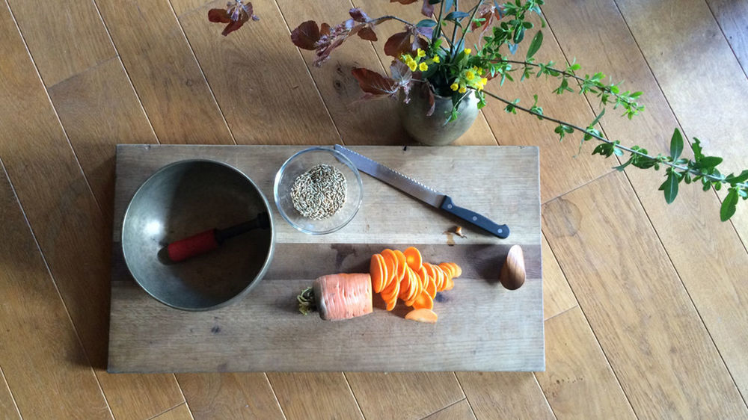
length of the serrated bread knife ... 0.3m
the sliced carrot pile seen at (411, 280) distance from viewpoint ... 1.2m
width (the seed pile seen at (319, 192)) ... 0.1m
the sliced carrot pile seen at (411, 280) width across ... 0.1m
